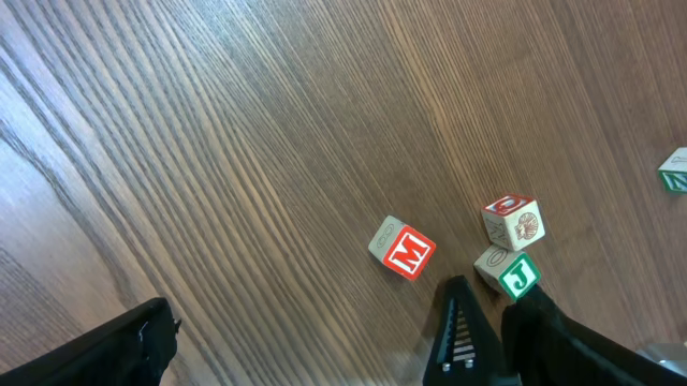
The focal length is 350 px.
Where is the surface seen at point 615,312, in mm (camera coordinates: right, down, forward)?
(263, 116, 335)

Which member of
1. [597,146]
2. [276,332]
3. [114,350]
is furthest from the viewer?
[597,146]

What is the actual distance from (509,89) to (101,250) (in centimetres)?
30.8

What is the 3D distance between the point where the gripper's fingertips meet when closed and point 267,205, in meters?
0.153

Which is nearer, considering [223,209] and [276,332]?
[223,209]

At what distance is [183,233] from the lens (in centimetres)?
22.7

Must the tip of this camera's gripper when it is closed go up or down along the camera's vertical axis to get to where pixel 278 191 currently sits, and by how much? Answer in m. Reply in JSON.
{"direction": "up", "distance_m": 0.035}

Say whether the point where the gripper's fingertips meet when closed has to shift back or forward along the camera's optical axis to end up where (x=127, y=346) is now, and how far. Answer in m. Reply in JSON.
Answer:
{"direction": "back", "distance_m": 0.020}

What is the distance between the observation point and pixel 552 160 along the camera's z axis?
28.9cm

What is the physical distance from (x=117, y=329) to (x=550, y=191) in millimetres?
314

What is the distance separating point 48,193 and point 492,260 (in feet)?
1.005

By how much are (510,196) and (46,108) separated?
12.51 inches

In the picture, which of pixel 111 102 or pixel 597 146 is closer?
pixel 111 102

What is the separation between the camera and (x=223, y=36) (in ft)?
0.705

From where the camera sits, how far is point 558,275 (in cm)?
31.0

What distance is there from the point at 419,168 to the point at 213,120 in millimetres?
147

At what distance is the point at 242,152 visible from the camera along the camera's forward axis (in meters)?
0.228

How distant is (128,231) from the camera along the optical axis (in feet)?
0.717

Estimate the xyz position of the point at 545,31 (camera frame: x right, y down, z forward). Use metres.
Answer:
(0.157, -0.126, 0.269)

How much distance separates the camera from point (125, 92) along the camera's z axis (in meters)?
0.207

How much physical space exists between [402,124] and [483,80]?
0.074 metres

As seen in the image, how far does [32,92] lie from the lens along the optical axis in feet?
0.642

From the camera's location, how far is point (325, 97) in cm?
23.5

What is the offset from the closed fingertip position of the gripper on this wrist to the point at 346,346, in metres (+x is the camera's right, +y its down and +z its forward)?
(0.002, 0.085, 0.173)

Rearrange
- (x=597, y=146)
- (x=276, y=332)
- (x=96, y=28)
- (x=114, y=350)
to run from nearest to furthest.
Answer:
(x=114, y=350) → (x=96, y=28) → (x=276, y=332) → (x=597, y=146)

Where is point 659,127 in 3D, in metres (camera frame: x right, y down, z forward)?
(0.285, -0.060, 0.312)

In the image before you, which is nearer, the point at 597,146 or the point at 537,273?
the point at 537,273
